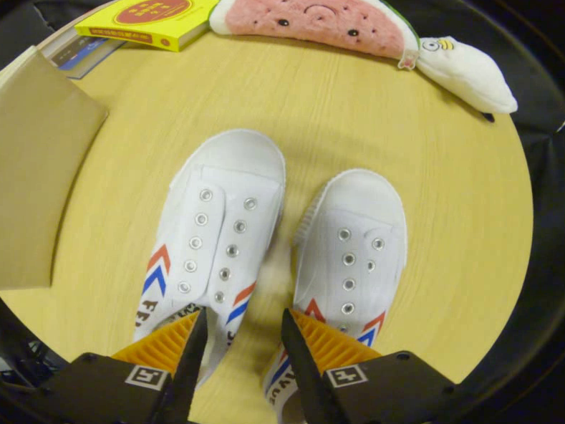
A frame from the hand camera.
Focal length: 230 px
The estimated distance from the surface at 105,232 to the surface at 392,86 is 41.5 cm.
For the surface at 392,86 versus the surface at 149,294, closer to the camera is the surface at 149,294.
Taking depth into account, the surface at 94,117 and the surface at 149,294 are 24.3 cm apart.
